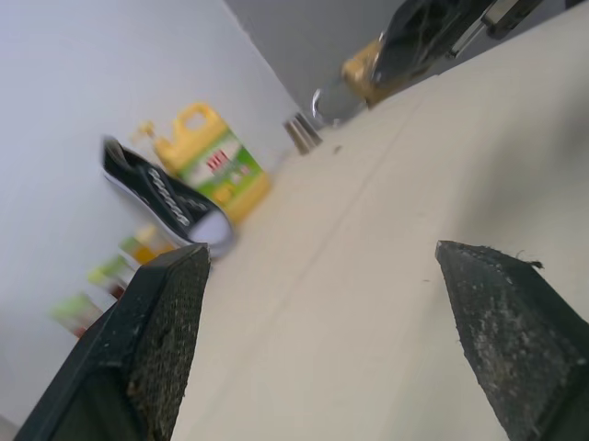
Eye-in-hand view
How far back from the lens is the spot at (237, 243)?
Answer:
656 millimetres
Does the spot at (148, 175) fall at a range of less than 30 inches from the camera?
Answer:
yes
